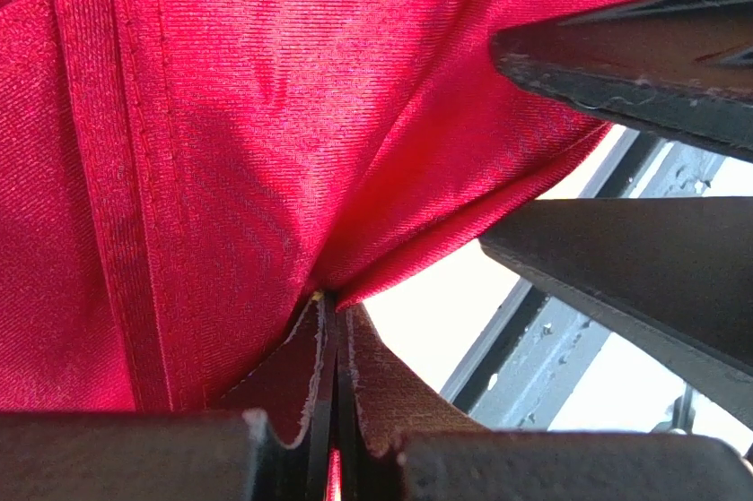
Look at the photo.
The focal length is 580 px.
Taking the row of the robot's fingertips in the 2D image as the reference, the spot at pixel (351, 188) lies above it.
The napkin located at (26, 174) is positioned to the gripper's left.
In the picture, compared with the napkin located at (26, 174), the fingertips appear lower.
